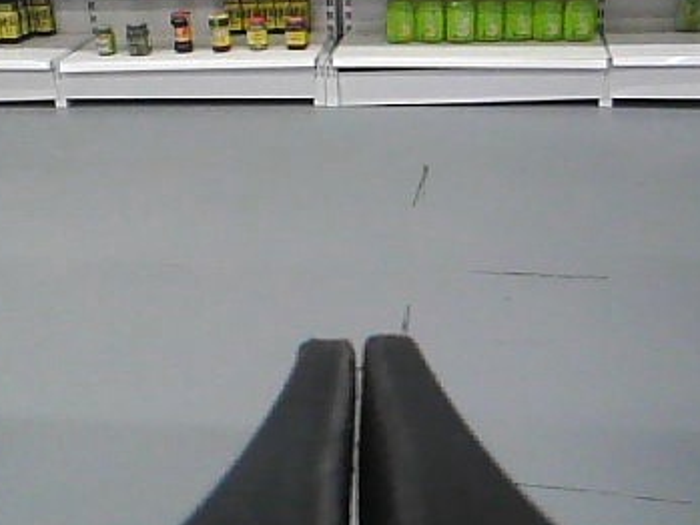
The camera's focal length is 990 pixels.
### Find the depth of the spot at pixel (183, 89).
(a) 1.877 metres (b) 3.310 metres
(b) 3.310 metres

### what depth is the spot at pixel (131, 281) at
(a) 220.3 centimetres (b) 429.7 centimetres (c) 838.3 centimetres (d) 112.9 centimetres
(a) 220.3 centimetres

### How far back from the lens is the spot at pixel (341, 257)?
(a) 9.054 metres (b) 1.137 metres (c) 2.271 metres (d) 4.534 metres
(c) 2.271 metres

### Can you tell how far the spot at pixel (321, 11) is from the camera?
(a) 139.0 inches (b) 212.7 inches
(a) 139.0 inches

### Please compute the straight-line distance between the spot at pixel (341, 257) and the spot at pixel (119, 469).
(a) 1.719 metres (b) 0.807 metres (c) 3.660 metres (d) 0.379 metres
(b) 0.807 metres

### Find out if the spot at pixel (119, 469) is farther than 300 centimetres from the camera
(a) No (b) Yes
(a) No

